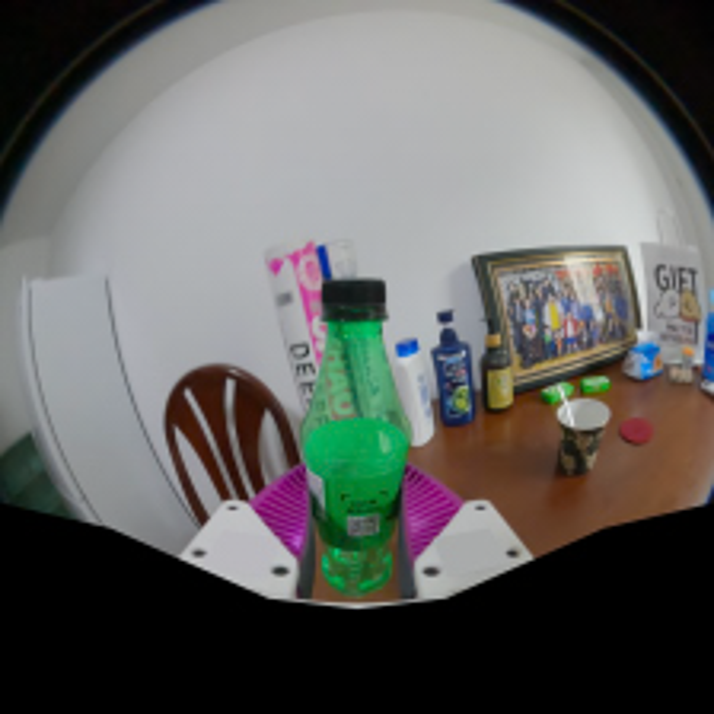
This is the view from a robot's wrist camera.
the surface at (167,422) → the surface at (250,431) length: 10.6 inches
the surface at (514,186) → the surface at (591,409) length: 25.0 inches
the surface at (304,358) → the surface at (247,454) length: 18.9 inches
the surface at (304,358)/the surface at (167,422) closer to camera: the surface at (304,358)
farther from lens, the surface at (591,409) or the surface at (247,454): the surface at (247,454)
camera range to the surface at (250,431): 26.3 inches
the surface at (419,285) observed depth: 26.9 inches
